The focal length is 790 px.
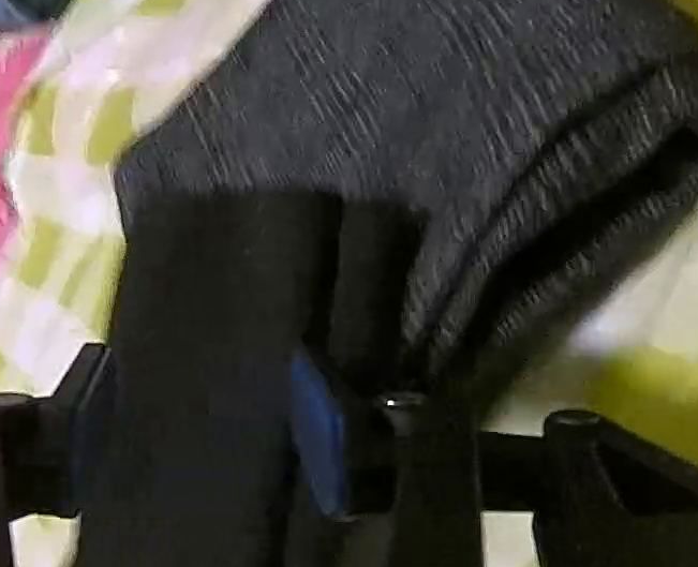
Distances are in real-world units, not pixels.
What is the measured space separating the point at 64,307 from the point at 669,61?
1.429 ft

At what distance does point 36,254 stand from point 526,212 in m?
0.509

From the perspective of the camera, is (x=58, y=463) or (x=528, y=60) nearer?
(x=58, y=463)

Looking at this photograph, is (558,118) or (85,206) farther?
(85,206)

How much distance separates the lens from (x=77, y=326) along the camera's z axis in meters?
0.454

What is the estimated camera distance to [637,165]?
167mm

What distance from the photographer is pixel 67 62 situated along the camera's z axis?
54.2 centimetres

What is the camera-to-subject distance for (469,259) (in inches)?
6.85

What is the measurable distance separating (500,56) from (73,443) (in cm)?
13.6

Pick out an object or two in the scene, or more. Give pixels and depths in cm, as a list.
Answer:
- grey folded garment [432,56]: 21.7 cm

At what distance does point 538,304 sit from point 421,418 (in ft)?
0.300

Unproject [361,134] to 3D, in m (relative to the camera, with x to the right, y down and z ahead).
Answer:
(0.004, -0.046, 0.244)

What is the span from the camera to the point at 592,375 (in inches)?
7.20

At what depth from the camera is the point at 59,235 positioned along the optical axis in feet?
1.883

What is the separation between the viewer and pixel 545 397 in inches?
7.65

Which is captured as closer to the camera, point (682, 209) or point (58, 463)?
point (58, 463)

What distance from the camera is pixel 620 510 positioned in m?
0.074

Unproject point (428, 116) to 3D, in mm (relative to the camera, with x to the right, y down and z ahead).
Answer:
(22, -44, 210)
